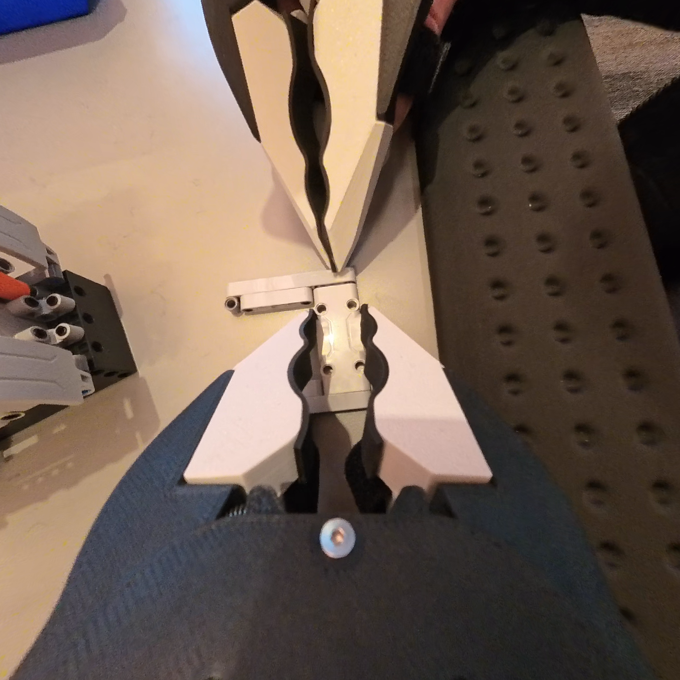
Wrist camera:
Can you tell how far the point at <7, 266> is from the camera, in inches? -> 4.8 in
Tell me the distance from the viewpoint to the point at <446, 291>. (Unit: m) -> 0.142 m
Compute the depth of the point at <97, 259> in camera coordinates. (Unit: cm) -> 17.2 cm
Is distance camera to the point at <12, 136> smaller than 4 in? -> No
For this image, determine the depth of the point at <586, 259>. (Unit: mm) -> 131 mm
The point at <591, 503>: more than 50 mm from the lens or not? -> Yes
